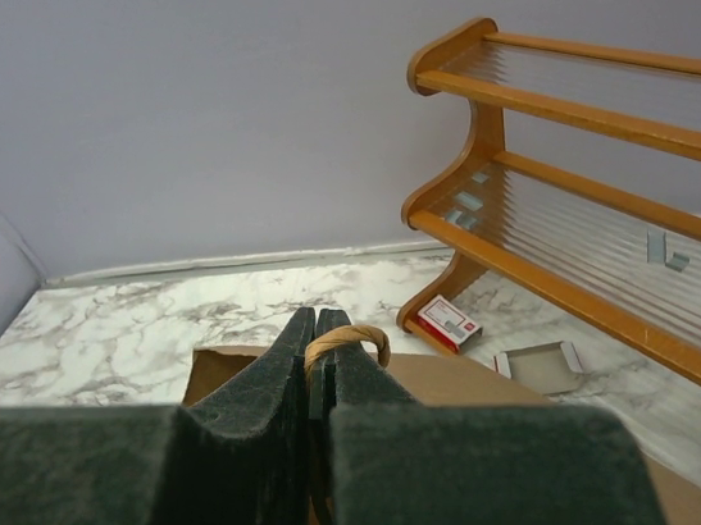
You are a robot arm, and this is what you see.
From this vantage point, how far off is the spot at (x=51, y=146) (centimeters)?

70.7

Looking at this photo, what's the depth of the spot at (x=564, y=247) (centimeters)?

44.7

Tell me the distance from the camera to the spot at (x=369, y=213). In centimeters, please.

71.2

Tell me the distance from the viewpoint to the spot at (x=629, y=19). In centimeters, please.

49.5

